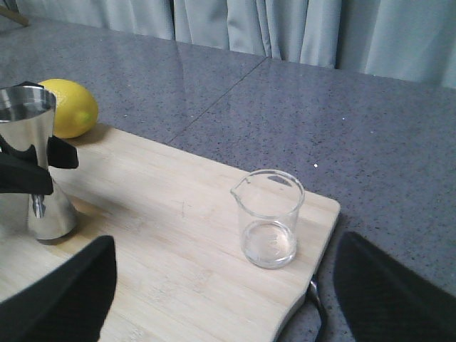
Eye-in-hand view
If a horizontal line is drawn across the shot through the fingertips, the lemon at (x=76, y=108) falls above it.
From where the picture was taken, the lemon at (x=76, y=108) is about 376 mm away.
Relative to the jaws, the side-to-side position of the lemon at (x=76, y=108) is 161 mm left.
